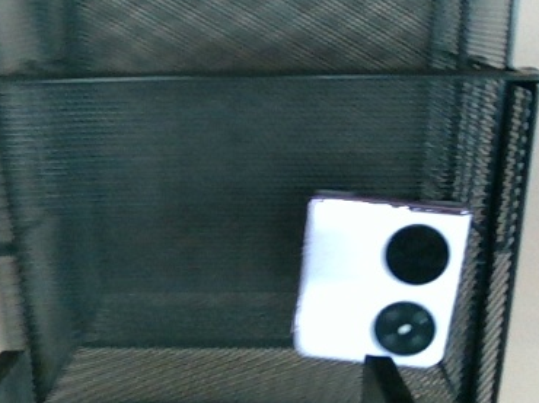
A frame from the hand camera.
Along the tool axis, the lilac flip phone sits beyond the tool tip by 4in.
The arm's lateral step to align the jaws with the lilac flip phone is 3in right.
